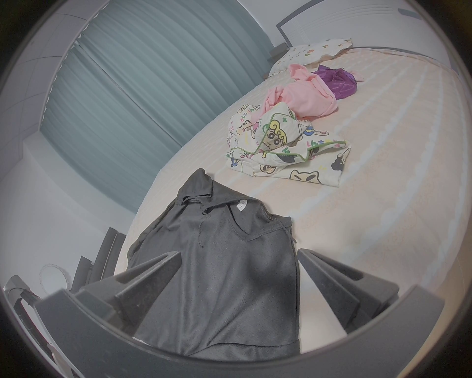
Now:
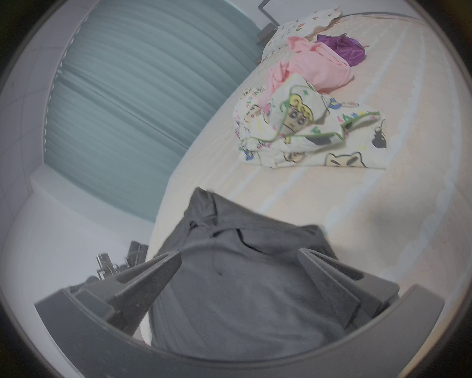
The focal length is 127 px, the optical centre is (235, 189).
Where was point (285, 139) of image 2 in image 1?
[263, 153]
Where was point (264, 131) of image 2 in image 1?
[249, 145]
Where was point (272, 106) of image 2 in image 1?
[259, 125]
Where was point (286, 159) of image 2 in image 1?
[261, 169]
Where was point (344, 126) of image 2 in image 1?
[310, 150]
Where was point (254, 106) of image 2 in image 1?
[247, 122]
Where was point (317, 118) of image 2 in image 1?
[289, 141]
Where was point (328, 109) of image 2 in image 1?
[302, 135]
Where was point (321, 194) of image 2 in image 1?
[282, 200]
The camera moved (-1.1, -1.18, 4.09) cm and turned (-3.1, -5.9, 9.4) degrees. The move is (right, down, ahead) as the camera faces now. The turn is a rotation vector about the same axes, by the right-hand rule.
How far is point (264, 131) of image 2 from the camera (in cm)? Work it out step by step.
Match in image 1: (249, 145)
Lens distortion: small
With the camera's turn undone = (249, 145) rotated by (3.1, 5.9, -9.4) degrees = (255, 134)
Shift in x = 255 - 264 = -9 px, too small to triangulate
Estimated depth ≈ 19.8 cm
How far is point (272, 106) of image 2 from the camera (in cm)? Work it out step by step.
Match in image 1: (259, 125)
Lens distortion: too large to triangulate
Estimated depth ≈ 17.1 cm
